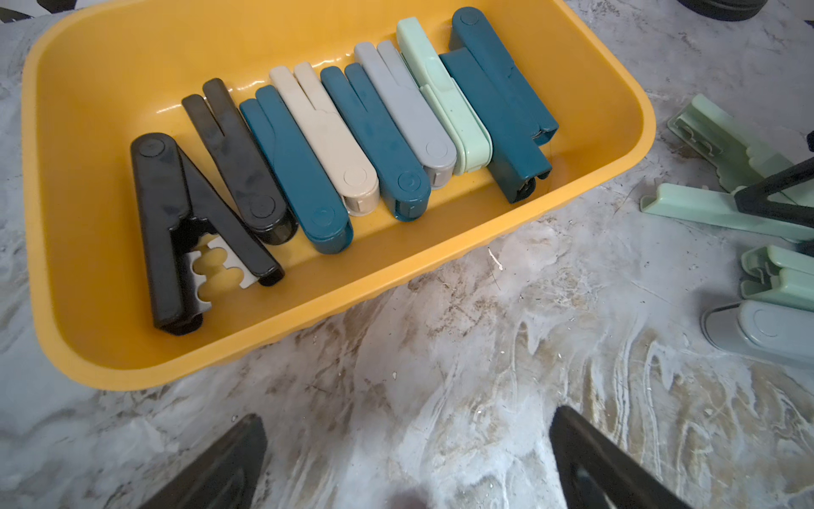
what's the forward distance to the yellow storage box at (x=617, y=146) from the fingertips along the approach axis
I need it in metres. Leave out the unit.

0.142

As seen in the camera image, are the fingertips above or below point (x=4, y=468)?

above

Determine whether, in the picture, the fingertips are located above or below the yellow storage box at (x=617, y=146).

below

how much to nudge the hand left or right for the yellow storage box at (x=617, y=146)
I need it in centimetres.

14.4 right

